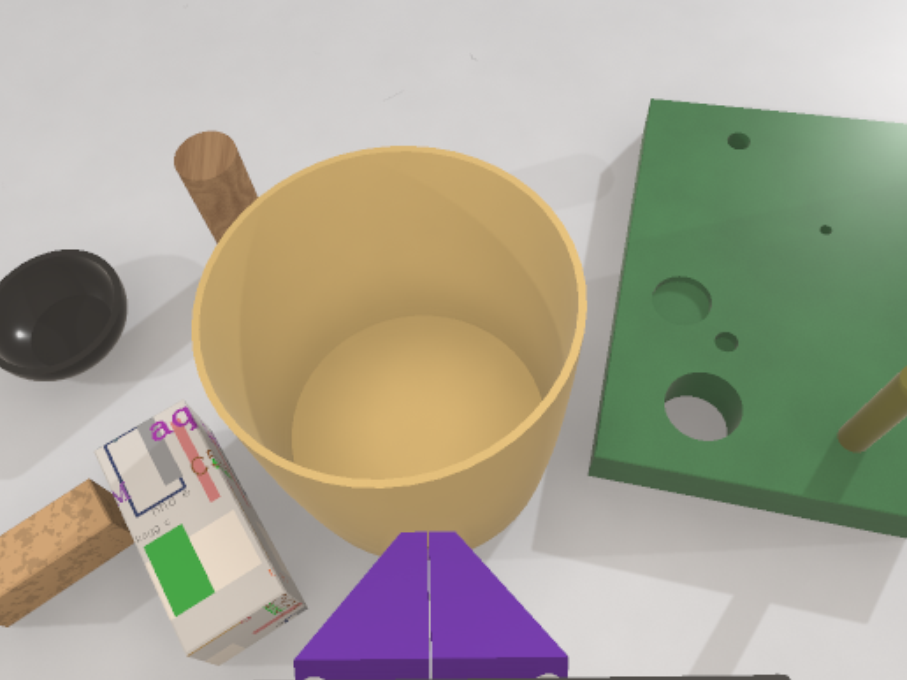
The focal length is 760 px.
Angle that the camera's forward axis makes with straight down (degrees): 29
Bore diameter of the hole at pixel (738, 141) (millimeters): 10
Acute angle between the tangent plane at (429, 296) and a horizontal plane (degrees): 86
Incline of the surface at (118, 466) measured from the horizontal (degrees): 0
